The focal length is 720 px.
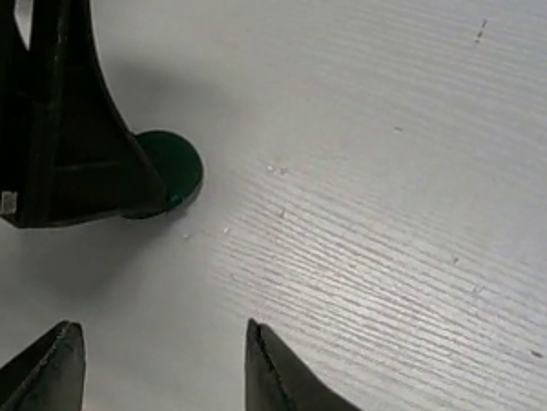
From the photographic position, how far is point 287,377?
0.111m

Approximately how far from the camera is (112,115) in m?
0.294

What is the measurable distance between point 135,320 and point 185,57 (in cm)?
14.4

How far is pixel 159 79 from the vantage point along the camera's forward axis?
15.25 inches

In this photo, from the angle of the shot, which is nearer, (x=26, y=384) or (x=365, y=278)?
(x=26, y=384)

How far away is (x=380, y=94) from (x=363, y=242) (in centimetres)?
7.5

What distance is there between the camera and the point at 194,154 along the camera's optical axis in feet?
1.192

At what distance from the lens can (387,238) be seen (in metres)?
0.335

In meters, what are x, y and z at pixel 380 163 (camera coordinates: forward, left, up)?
(0.348, -0.049, 0.019)

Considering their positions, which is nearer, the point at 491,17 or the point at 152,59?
the point at 491,17

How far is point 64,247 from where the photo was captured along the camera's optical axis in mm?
363

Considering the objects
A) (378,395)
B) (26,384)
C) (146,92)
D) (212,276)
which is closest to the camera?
(26,384)

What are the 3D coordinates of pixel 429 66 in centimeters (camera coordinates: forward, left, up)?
(36.0, -7.4, 6.6)

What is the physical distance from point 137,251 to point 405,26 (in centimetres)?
17.4

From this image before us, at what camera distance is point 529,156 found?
0.336m

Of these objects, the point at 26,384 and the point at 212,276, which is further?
the point at 212,276

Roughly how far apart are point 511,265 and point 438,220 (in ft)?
0.121

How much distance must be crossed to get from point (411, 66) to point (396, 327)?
12.9 cm

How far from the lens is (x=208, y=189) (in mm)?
359

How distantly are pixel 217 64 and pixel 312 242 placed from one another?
4.40 inches

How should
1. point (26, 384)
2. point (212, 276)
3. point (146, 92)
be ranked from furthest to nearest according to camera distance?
point (146, 92), point (212, 276), point (26, 384)

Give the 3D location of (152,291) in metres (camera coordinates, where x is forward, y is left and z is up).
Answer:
(0.346, 0.060, -0.042)

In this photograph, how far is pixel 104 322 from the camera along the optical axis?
345 mm
